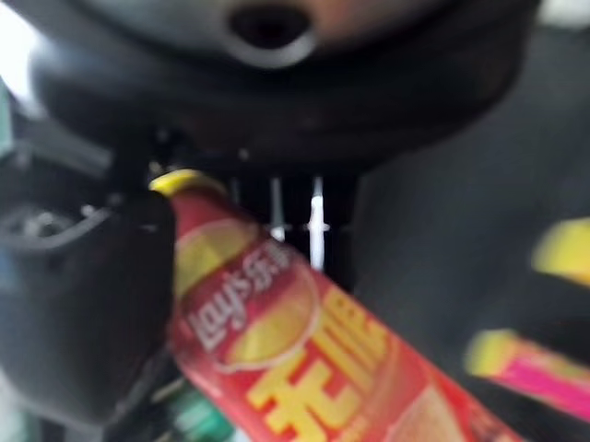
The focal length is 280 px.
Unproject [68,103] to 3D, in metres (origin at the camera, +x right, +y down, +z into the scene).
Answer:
(-0.047, -0.027, 0.058)

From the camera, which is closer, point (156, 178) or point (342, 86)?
point (342, 86)

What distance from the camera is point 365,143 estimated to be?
74mm

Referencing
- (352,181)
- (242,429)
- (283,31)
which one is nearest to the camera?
(283,31)

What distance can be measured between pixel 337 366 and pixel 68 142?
8.9cm

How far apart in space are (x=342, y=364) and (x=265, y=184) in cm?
6.4

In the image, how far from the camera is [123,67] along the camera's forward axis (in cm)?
5.3

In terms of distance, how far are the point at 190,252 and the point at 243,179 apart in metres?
0.031

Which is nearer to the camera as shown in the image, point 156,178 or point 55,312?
point 55,312

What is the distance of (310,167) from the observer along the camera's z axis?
0.267ft

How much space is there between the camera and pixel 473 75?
0.061 m

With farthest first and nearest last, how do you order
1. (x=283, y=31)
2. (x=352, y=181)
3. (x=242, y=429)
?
(x=352, y=181)
(x=242, y=429)
(x=283, y=31)

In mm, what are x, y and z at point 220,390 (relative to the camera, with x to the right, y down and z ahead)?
(-20, 44, 77)

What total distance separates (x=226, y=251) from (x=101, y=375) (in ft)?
0.140

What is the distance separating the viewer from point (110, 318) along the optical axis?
64mm

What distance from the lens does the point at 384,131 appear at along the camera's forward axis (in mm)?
71

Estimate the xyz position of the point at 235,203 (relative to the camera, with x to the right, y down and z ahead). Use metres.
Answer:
(-0.021, -0.010, 0.101)

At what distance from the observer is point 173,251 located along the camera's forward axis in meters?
0.075

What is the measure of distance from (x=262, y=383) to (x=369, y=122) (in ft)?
0.245

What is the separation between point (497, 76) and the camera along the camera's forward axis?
62mm

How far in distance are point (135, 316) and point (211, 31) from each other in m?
0.065

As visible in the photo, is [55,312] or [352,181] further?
[352,181]

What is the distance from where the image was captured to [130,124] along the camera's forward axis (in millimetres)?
62
